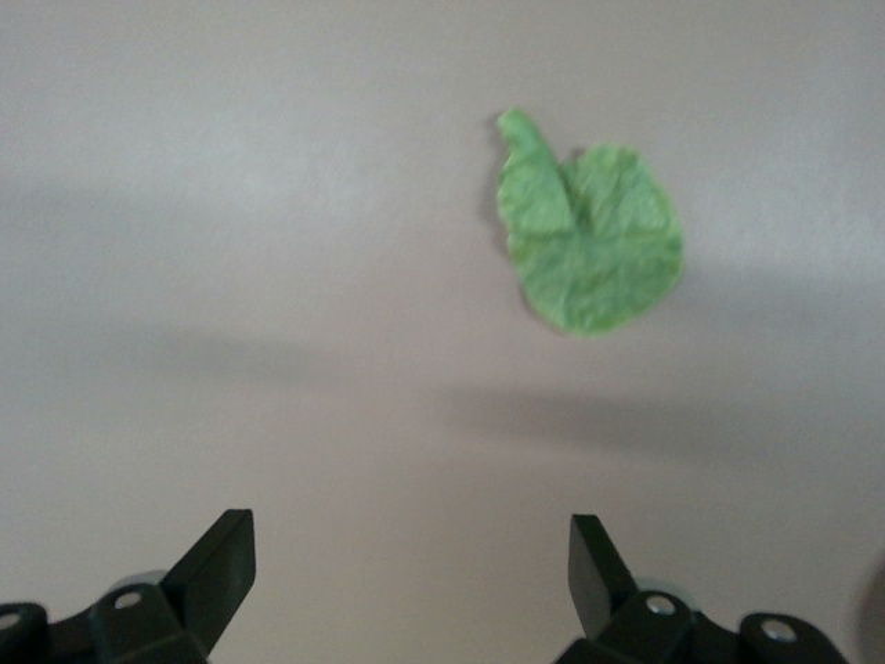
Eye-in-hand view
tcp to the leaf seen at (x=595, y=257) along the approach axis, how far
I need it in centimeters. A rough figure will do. 18 centimeters
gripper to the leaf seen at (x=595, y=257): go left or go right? right
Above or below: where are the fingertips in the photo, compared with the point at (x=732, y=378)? below
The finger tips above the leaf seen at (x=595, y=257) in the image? no
